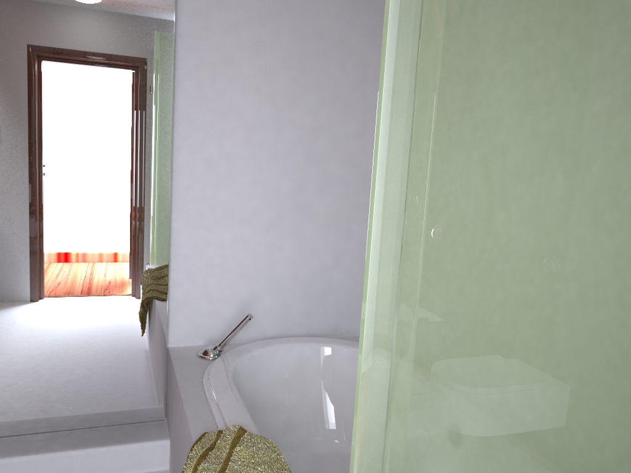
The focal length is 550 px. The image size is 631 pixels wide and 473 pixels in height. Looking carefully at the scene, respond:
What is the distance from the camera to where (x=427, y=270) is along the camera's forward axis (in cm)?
53

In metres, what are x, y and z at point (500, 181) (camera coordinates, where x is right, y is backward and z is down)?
(0.14, -0.43, -0.04)

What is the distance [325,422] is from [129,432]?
31.8 inches

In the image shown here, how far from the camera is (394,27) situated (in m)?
0.54

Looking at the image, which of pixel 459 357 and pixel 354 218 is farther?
pixel 354 218

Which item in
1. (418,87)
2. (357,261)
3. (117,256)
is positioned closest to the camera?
(418,87)

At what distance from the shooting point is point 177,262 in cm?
228

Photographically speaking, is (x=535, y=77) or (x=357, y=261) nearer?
(x=535, y=77)

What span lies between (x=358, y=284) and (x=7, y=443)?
1578 mm

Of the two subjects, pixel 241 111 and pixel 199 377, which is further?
pixel 241 111

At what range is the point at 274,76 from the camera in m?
2.30

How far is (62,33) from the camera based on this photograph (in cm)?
199

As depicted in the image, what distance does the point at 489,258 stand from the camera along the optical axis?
0.44 metres

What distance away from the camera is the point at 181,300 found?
2.31m

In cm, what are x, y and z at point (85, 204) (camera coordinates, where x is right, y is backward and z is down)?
(-89, -211, -12)

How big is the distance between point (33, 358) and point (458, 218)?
2113mm

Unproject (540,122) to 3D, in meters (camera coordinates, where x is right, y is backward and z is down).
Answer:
(0.16, -0.39, -0.08)

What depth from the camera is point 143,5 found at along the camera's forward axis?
207 cm

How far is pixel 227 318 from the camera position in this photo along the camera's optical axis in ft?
7.86

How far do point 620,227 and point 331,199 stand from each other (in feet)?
7.08

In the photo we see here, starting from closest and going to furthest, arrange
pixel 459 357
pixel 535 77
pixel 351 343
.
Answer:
pixel 535 77 < pixel 459 357 < pixel 351 343

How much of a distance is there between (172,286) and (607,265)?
212 cm

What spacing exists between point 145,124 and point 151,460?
1.34 m
